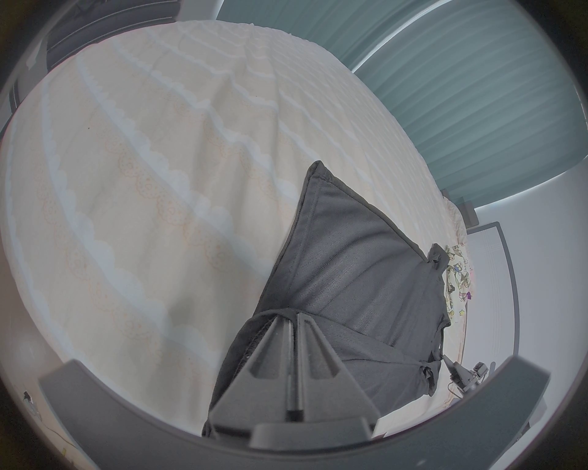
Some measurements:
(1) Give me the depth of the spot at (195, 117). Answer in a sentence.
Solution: The distance between the lens and the spot at (195, 117) is 11.9 cm.
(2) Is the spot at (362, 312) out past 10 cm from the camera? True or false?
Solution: true
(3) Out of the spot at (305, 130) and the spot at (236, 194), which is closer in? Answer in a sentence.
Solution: Looking at the spot at (305, 130) and the spot at (236, 194), what sits nearer the lens is the spot at (236, 194).
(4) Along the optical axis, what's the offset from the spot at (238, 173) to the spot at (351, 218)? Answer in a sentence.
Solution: The spot at (351, 218) is more remote from the camera than the spot at (238, 173) by 6.1 cm.
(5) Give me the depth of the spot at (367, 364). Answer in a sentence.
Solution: From the viewpoint of this photo, the spot at (367, 364) is 13.5 cm away.
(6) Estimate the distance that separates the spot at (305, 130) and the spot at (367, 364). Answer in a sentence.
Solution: The spot at (305, 130) and the spot at (367, 364) are 30.8 cm apart.
